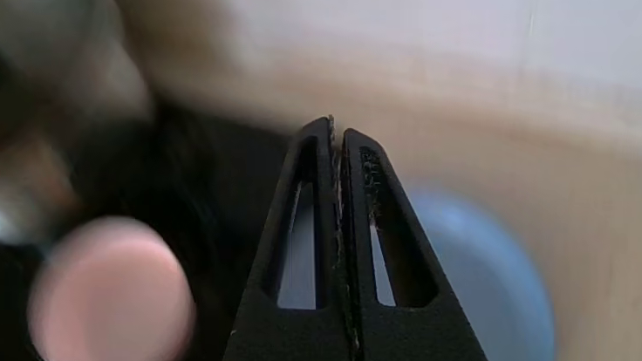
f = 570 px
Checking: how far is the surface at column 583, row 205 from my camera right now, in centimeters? 45.0
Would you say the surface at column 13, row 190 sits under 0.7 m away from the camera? yes
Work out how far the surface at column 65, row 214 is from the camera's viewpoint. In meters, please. 0.486
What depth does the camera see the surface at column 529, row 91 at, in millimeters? 486
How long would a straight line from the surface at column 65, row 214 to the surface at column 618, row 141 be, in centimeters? 46.6
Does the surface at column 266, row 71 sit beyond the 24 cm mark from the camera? yes
